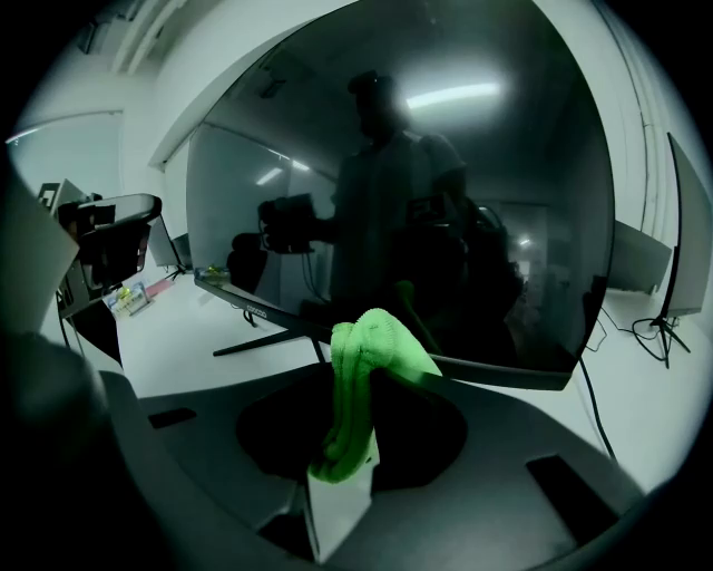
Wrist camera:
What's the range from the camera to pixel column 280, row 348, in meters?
0.274 m
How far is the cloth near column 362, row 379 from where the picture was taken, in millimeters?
90 mm
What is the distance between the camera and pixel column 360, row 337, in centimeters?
9.3 cm
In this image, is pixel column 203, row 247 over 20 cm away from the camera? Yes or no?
yes
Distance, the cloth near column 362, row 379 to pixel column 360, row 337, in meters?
0.025 m
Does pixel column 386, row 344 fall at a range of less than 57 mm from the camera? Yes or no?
no
